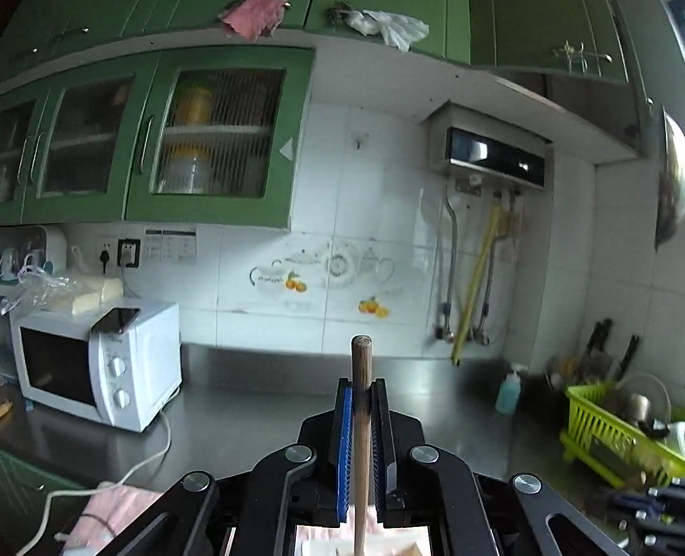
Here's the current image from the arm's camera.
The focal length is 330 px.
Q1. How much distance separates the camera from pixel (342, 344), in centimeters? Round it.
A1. 102

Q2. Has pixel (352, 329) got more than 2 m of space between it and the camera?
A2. no

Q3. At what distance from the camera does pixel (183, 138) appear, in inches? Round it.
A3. 25

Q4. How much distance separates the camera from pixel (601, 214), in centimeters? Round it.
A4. 89

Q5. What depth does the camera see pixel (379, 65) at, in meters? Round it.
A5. 0.65

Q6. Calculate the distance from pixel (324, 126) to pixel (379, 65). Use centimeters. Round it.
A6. 33

